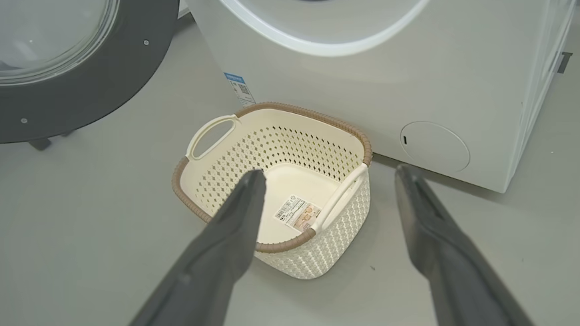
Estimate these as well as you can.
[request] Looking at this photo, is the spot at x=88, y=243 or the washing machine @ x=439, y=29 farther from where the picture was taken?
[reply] spot at x=88, y=243
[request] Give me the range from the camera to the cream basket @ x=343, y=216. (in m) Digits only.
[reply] 0.447
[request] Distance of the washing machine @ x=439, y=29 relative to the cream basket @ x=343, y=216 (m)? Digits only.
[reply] 0.265
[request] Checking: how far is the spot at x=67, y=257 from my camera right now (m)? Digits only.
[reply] 0.733
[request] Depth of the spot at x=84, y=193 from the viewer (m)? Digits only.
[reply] 0.874
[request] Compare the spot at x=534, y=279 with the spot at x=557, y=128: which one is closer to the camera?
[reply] spot at x=534, y=279
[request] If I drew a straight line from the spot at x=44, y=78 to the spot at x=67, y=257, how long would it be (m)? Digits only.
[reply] 0.410
